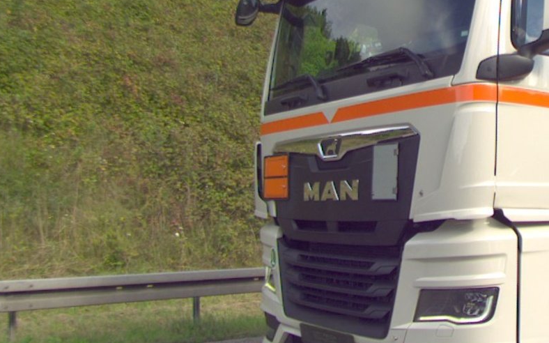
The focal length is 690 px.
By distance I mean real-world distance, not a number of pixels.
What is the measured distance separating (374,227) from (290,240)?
1053mm

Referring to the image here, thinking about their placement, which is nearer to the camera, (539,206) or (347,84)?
(539,206)

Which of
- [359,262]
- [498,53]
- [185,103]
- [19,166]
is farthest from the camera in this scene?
[185,103]

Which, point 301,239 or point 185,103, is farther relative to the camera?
point 185,103

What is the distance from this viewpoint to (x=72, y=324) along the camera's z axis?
1022cm

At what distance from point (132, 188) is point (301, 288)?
9471 mm

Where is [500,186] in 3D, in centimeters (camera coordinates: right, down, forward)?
(110, 7, 327)

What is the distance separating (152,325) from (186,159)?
496 cm

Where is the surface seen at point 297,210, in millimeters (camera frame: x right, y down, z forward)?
(168, 255, 4770)

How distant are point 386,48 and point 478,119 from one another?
120 centimetres

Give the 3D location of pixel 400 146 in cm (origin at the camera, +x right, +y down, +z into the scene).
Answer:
(68, -13, 372)

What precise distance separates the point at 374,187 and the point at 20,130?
12.5 m

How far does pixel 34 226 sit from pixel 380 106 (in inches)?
363

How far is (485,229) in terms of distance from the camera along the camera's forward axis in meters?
3.35

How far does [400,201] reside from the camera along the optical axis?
12.1 ft

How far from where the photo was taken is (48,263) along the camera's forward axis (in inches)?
455

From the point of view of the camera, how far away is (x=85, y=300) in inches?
311

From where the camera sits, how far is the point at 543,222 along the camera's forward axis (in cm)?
346

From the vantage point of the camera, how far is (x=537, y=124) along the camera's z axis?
339 centimetres

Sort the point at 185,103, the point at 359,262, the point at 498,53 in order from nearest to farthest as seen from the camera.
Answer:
the point at 498,53 < the point at 359,262 < the point at 185,103

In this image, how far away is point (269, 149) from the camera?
5252 millimetres

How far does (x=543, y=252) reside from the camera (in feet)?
11.1
